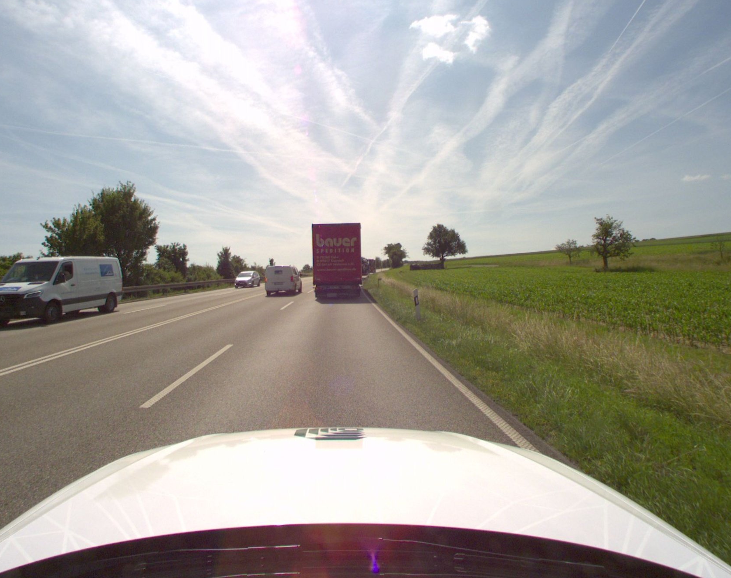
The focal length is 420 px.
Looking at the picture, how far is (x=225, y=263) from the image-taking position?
172ft

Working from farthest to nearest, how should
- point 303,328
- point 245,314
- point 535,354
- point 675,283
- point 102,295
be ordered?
point 675,283, point 102,295, point 245,314, point 303,328, point 535,354

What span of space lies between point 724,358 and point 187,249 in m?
40.1

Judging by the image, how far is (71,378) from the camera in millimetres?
5904

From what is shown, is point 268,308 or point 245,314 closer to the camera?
point 245,314

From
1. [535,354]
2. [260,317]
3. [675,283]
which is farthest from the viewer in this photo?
[675,283]

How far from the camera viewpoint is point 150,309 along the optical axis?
18.1 metres

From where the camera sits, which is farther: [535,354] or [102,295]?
[102,295]

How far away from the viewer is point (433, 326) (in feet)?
34.9

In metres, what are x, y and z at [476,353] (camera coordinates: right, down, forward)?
(1.85, 1.09, 7.57)

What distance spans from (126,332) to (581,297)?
69.2ft

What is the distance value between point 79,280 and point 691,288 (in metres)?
31.3

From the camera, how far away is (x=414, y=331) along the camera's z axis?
1036cm

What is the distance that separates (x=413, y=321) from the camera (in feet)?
39.5

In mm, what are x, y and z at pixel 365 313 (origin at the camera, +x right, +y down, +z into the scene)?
(-75, 811, 14957)

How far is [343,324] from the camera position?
1173cm

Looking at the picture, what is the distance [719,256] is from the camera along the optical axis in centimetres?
5395

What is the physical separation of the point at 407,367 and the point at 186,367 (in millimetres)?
3519

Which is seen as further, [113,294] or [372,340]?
[113,294]

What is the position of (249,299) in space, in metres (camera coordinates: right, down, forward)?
(-6.49, 0.57, 22.71)

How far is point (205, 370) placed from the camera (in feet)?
21.1

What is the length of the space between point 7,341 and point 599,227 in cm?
5768

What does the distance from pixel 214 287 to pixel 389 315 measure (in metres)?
30.5
